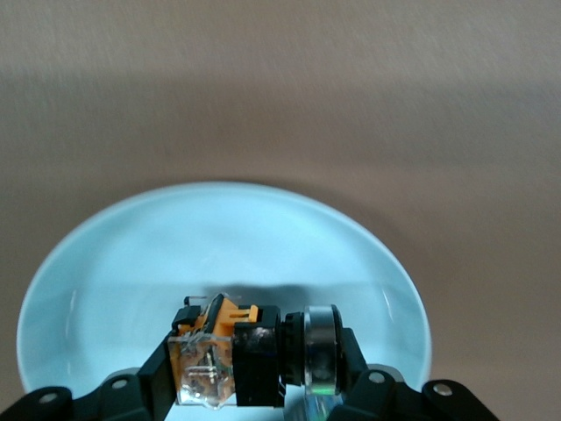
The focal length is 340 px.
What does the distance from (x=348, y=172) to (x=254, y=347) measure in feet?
0.26

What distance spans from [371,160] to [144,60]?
0.314 ft

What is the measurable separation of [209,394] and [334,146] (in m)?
0.11

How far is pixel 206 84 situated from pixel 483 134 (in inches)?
4.46

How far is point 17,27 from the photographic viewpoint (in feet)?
0.39

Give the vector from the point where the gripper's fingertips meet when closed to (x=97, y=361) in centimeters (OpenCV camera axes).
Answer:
(-8.3, 1.2, 0.5)

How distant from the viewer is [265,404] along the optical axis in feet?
0.42

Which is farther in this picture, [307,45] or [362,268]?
[362,268]

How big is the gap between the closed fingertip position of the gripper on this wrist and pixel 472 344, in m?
0.11

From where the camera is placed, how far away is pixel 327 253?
15.1cm

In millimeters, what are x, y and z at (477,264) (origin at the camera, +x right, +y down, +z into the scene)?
(92, 24, 161)

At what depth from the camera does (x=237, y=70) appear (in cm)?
12.7

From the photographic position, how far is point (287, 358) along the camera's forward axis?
12.6 centimetres

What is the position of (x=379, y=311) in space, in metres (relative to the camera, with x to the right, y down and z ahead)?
(0.046, 0.047, 0.163)

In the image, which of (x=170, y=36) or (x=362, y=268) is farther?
(x=362, y=268)

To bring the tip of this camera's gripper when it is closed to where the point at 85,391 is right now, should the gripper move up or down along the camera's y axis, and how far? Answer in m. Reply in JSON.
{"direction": "down", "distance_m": 0.028}

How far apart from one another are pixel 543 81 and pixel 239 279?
14.9 cm

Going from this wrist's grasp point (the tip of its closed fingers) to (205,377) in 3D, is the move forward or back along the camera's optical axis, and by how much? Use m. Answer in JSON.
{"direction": "back", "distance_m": 0.039}

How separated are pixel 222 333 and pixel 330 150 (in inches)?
3.28

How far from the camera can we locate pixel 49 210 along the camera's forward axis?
0.469 ft

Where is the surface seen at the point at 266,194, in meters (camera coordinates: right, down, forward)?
(-0.006, -0.008, 0.130)

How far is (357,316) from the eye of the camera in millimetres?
164

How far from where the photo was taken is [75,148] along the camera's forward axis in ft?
0.44

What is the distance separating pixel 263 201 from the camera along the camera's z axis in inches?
5.46
